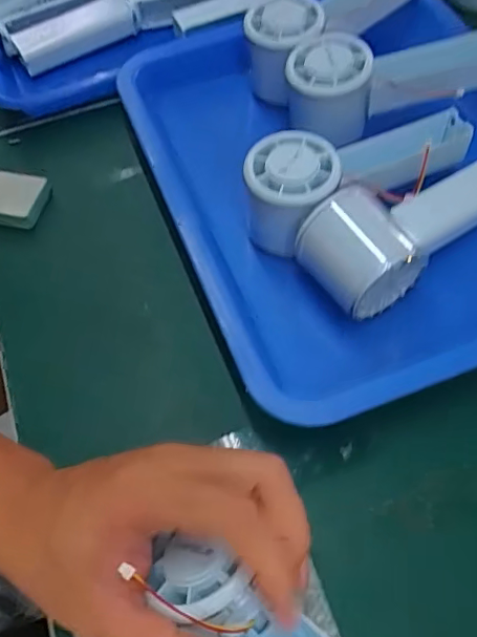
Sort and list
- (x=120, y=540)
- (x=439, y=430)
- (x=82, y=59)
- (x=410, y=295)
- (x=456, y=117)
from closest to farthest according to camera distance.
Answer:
(x=120, y=540)
(x=439, y=430)
(x=410, y=295)
(x=456, y=117)
(x=82, y=59)

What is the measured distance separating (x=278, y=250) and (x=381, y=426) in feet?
0.43

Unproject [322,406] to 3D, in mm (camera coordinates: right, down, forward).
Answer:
(44, 46, 307)

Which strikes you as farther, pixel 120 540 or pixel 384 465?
pixel 384 465

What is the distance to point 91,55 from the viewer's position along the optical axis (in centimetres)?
50.5

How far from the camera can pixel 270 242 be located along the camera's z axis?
15.17 inches

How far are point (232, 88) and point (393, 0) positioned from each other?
13.7cm

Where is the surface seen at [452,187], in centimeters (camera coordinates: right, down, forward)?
(13.4, -8.2, 37.7)

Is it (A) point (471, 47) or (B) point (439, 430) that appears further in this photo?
(A) point (471, 47)

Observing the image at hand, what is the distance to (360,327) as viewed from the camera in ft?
1.14

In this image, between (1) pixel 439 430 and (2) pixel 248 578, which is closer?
(2) pixel 248 578

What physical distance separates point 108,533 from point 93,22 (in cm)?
44.6

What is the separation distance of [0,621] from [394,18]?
0.53 meters

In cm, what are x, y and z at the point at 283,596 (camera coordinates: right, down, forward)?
(1.6, 9.8, 20.5)

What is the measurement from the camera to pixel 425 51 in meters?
0.40

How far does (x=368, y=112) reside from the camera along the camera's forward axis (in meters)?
0.42

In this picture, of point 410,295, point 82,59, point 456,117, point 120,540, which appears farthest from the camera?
point 82,59

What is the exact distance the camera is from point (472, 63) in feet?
1.30

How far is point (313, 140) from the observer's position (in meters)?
0.36

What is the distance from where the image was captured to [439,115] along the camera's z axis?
0.40 metres

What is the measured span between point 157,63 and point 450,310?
29.5 centimetres

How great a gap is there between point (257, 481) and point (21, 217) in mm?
280

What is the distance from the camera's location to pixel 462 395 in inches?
12.49
